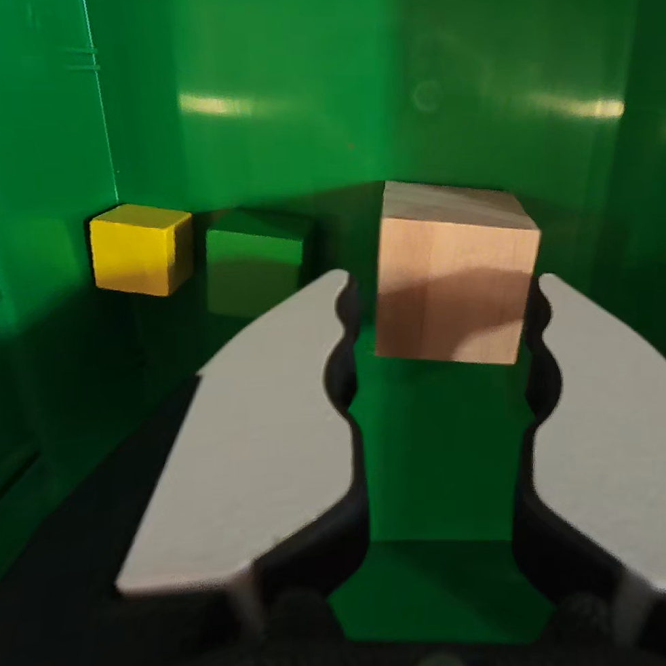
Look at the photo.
Q: What distance separates the green block located at (256, 258) from the camera? Give it in centimetres. Reply in plain English.
A: Roughly 15.5 cm.
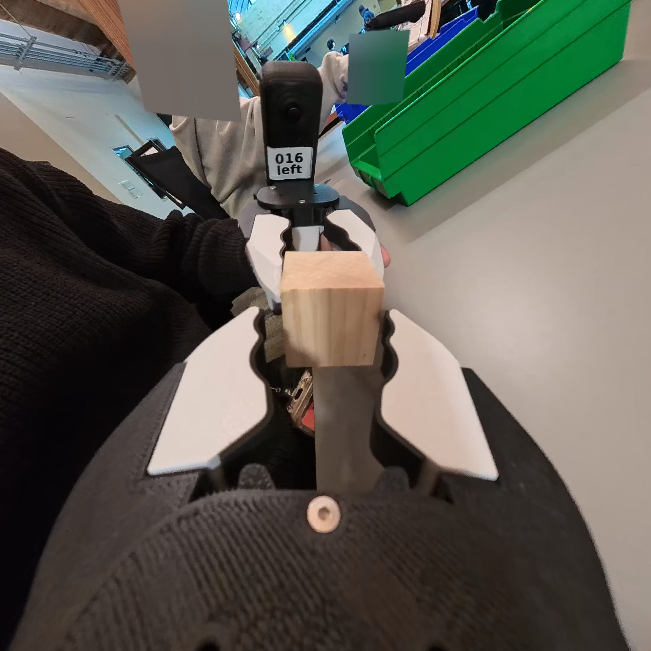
Q: What distance separates the beige hoodie located at (218, 151) from the camera? Give it in centimetres. Reply in plain English.
A: Roughly 84.4 cm.
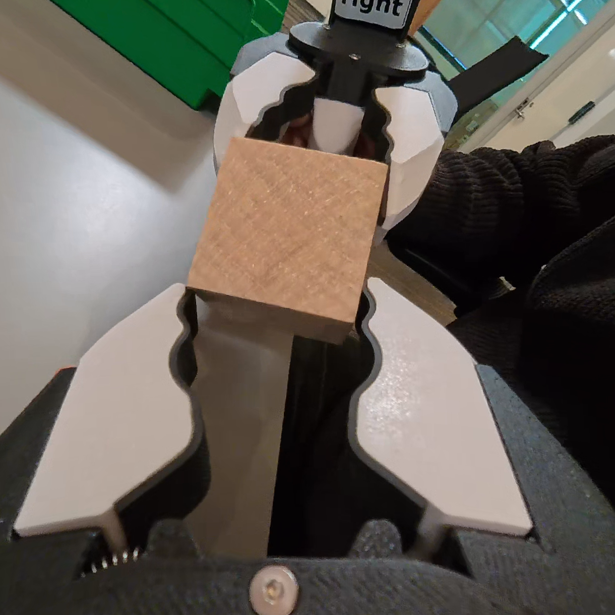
Q: What distance separates the pale wooden block located at (282, 228) from the camera? Give it in centimetres. Reply in plain English.
A: Roughly 12.0 cm.
